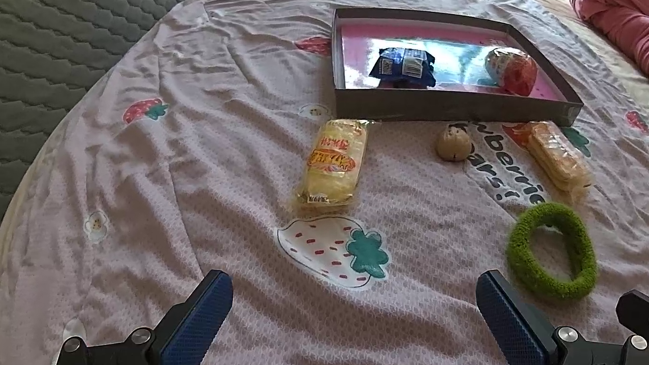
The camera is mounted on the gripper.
<question>If the blue packet at column 397, row 63 marks the destination, how far should the yellow snack pack at column 333, row 164 travel left/right, up/down and forward/back as the camera sees it? I need it in mm. Count right and up and forward as positive.</question>
<answer>[+60, +117, +86]</answer>
<question>With fingers that open to 72 millimetres, is the yellow snack pack narrow enough for the gripper to close around it?</question>
<answer>yes</answer>
